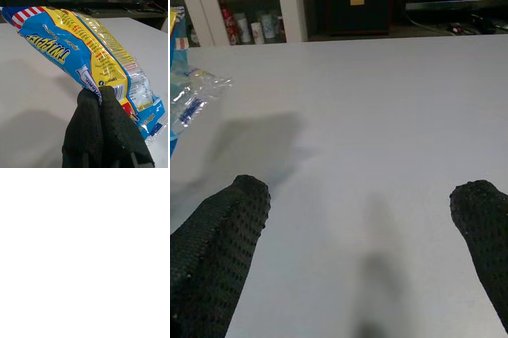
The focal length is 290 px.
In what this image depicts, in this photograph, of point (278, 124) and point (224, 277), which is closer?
point (224, 277)

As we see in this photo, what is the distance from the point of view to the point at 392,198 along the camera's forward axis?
19.2 cm

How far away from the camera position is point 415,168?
21.6 cm

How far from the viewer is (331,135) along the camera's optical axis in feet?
0.868

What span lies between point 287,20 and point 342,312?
106.2 centimetres

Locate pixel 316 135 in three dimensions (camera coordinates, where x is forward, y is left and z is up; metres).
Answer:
(0.265, 0.021, 0.031)

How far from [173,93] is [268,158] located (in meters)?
0.086

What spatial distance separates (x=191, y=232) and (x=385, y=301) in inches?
4.12

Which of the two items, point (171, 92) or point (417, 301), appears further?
point (171, 92)

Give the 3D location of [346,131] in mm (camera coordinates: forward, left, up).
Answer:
(268, -8, 35)

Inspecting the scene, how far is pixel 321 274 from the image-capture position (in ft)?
0.495

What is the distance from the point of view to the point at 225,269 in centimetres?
6.9

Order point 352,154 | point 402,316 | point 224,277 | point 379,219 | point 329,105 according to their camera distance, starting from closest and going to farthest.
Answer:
point 224,277 → point 402,316 → point 379,219 → point 352,154 → point 329,105

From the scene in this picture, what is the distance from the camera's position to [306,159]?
0.774ft

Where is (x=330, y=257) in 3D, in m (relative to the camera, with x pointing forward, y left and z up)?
(0.159, 0.005, -0.049)

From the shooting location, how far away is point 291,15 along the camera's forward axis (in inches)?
38.82

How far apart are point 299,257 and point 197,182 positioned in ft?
0.368

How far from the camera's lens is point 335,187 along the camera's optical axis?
0.205m

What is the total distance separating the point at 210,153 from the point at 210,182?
1.70 inches

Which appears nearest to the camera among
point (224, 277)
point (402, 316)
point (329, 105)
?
point (224, 277)

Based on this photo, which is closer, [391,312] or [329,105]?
[391,312]

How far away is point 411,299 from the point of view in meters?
0.137

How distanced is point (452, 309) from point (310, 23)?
1148 mm
